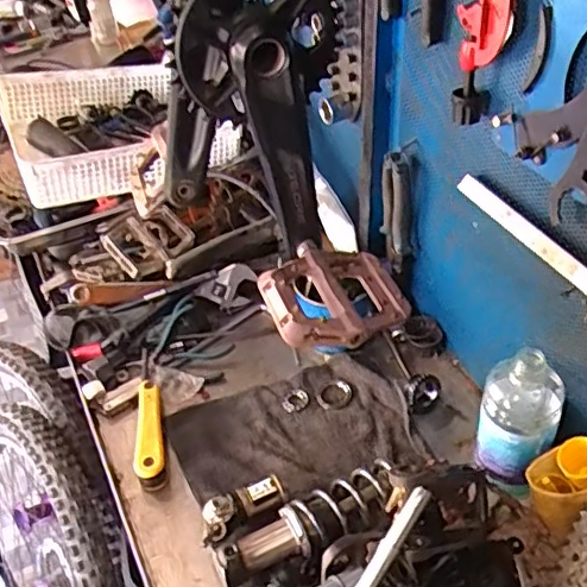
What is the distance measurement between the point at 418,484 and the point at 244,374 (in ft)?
1.011

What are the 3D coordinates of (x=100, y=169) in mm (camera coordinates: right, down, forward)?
(-265, -171, 921)

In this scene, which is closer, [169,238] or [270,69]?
[270,69]

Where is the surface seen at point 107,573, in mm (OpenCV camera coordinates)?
(-258, 388, 929)

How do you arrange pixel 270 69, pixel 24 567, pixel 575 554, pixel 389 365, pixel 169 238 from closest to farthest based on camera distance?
1. pixel 270 69
2. pixel 575 554
3. pixel 389 365
4. pixel 169 238
5. pixel 24 567

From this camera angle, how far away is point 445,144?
688 mm

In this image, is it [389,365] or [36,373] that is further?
[36,373]

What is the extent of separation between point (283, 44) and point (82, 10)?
64.76 inches

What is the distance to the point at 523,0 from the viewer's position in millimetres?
524

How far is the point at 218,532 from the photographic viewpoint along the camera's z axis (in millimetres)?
610

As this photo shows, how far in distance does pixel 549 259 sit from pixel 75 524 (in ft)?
2.415

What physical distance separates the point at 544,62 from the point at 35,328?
76.90 inches

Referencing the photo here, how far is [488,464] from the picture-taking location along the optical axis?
668 mm

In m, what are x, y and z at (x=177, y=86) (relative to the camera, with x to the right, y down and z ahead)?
(-0.082, -0.147, 0.473)

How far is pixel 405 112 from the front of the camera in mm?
753

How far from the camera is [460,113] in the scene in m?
0.606

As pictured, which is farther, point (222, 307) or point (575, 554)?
point (222, 307)

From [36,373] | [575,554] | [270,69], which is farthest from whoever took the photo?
[36,373]

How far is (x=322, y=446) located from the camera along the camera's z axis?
2.451ft

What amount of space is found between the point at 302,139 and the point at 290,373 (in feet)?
1.252

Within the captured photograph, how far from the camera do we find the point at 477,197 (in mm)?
640

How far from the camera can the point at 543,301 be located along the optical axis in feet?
2.035

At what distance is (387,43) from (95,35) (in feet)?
3.970
